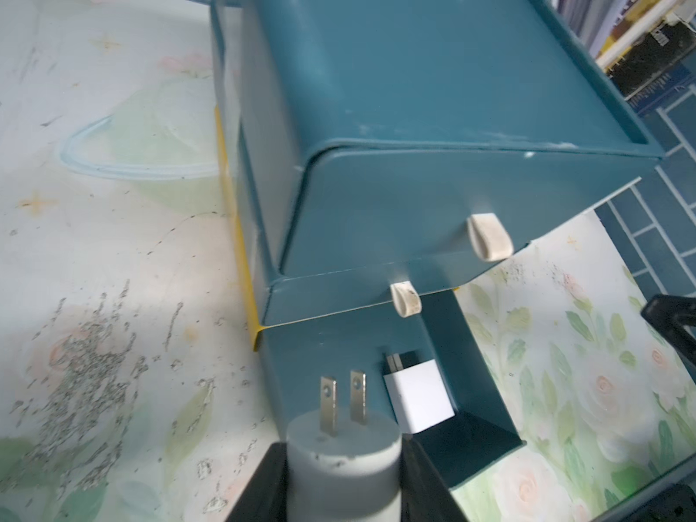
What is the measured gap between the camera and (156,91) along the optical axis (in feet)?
1.129

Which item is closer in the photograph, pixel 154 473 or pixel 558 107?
pixel 558 107

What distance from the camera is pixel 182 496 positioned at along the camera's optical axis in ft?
0.662

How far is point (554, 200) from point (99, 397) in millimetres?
319

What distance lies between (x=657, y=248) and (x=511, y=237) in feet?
1.921

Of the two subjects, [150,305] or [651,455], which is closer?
[150,305]

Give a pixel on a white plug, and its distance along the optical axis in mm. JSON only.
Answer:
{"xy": [418, 397], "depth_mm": 258}

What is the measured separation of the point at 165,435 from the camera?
0.700ft

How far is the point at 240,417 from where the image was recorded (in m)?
0.234

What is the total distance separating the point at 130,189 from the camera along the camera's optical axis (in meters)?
0.285

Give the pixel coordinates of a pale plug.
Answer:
(344,445)

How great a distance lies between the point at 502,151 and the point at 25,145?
394 mm

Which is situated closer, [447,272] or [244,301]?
[447,272]

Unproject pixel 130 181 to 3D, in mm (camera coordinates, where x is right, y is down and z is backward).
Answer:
(-214, -73, -289)

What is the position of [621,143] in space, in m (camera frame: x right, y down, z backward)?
(0.119, -0.048, -0.132)

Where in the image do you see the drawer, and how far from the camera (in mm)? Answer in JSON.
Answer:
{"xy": [432, 90], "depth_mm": 102}

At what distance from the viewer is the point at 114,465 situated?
19.7 centimetres

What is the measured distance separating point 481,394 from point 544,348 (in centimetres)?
17.4

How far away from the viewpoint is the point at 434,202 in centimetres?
11.6

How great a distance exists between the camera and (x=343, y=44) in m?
0.101
